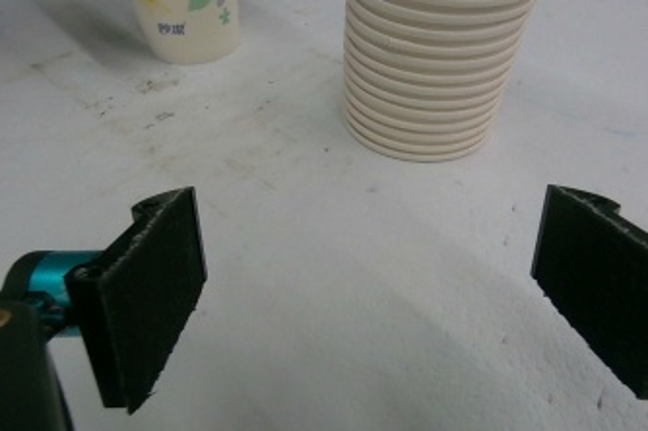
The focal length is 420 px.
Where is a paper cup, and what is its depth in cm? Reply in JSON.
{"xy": [189, 26], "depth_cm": 22.0}
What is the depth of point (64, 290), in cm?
7.0
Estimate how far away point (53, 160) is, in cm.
18.1
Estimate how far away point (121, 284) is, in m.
0.07
